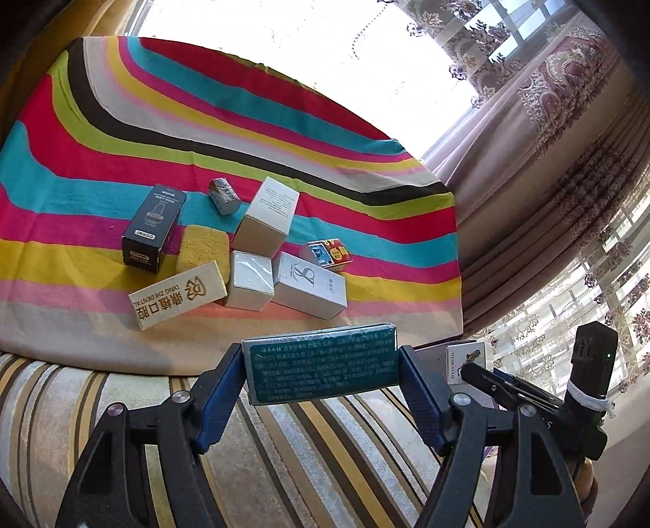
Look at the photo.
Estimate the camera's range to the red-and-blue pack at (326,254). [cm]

Its depth is about 30.9 cm.

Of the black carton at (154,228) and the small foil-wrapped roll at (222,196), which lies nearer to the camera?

Should be the black carton.

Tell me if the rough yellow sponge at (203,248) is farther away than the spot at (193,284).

yes

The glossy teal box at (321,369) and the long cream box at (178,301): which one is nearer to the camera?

Pretty sure it's the glossy teal box.

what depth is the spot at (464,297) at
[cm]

The spot at (464,297) sits about 103.4 cm away.

